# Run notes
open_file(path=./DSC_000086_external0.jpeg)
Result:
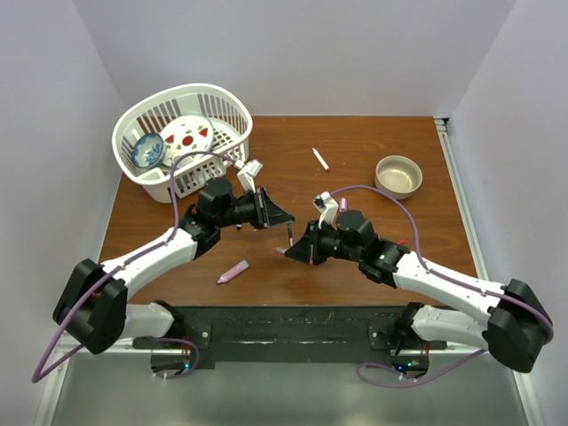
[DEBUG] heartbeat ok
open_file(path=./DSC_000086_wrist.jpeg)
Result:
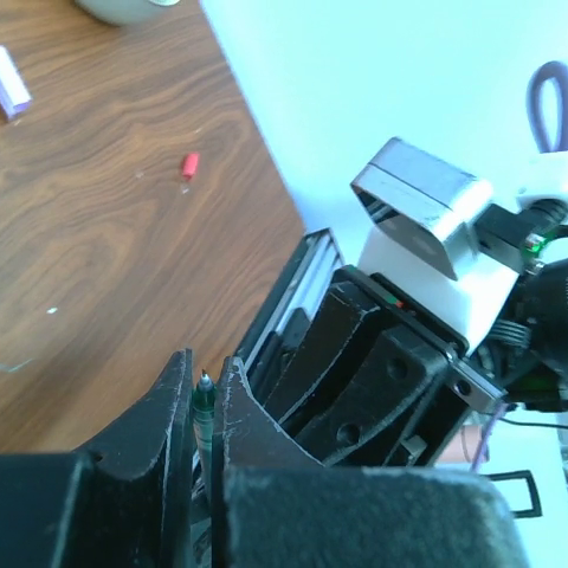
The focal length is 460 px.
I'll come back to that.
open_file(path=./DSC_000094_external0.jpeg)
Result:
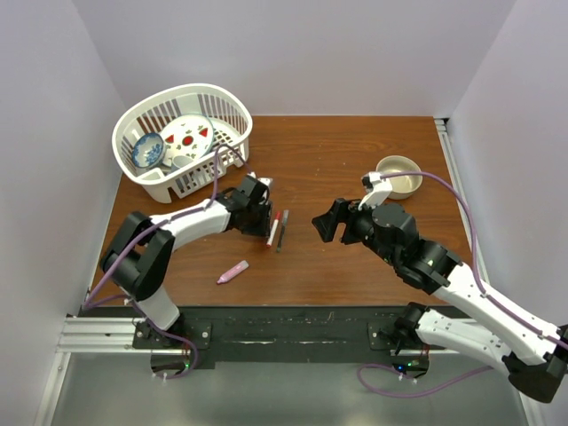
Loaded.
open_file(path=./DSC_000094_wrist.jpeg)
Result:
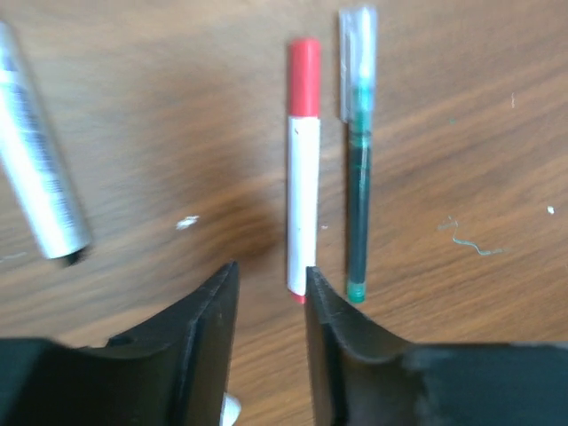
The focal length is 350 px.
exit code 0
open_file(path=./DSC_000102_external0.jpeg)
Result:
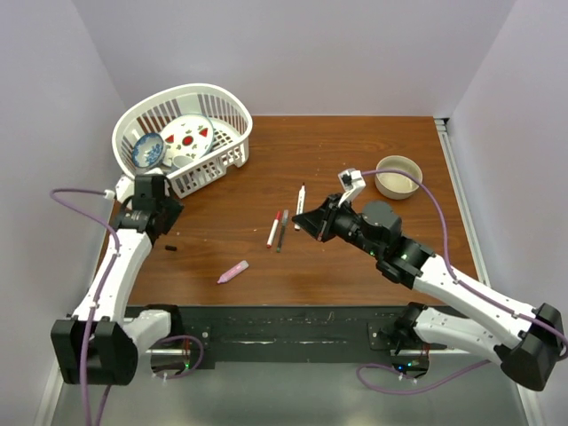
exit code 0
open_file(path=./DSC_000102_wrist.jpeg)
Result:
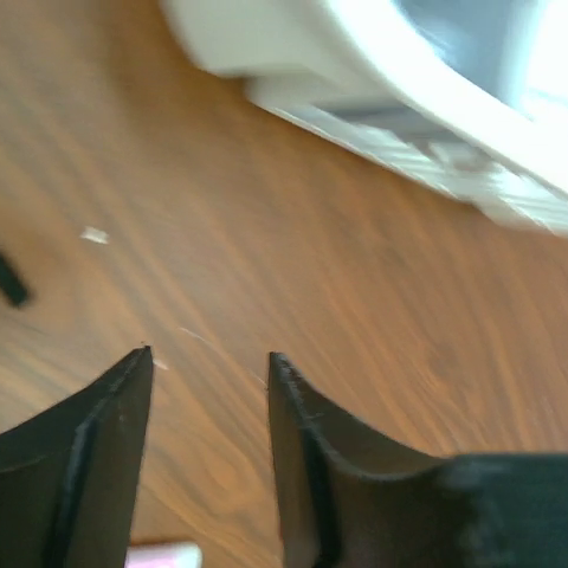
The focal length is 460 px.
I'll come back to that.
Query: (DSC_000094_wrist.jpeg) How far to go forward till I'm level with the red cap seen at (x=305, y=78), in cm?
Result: About 5.5cm along the axis.
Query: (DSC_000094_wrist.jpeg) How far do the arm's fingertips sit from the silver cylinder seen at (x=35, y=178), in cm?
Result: Around 9.8cm to the silver cylinder seen at (x=35, y=178).
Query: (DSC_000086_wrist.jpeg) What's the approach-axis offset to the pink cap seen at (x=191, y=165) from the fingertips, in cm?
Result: Close to 34.0cm.
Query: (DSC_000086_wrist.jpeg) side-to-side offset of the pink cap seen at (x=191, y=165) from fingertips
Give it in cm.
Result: Looks like 3.4cm to the left.
